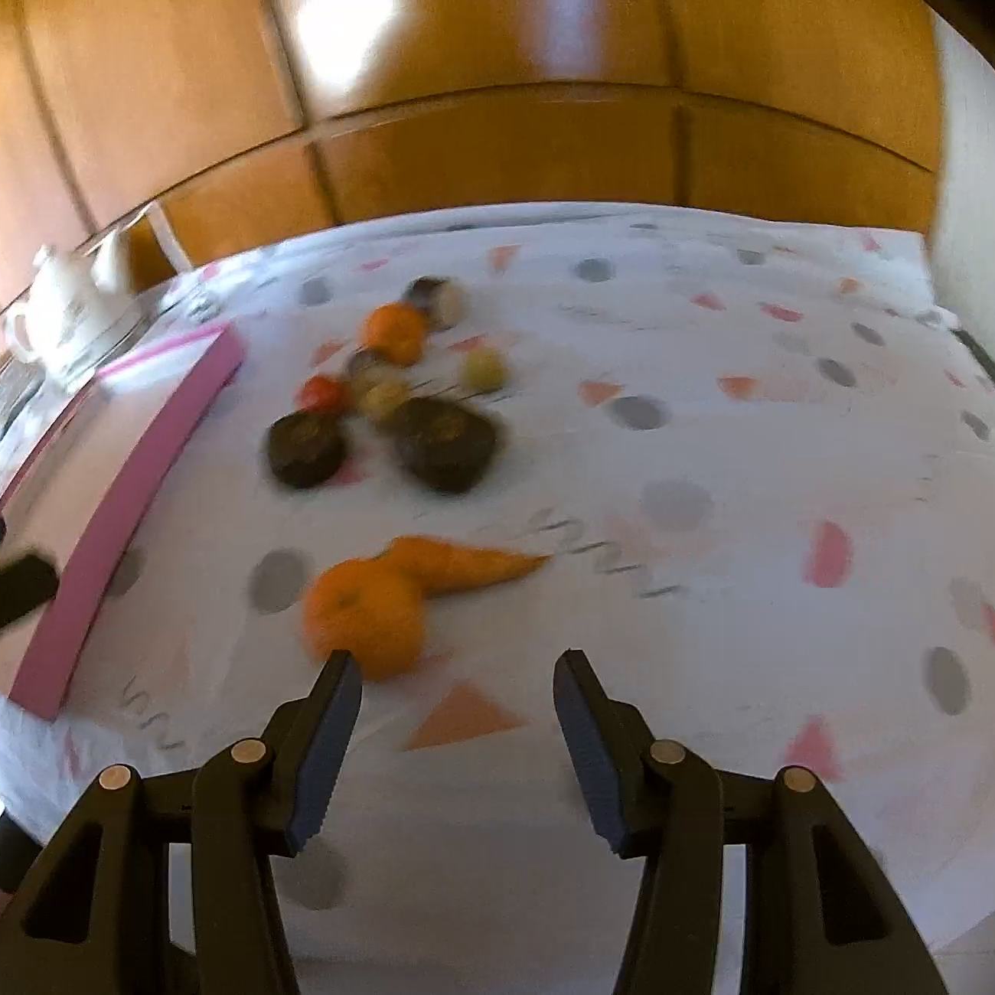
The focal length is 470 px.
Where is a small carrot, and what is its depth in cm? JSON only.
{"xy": [438, 565], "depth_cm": 16.1}
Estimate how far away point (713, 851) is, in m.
0.049
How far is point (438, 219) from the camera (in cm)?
41.9
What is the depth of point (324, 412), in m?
0.240
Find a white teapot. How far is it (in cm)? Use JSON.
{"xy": [81, 308], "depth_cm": 37.1}
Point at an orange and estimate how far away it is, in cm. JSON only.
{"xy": [361, 606], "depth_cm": 13.4}
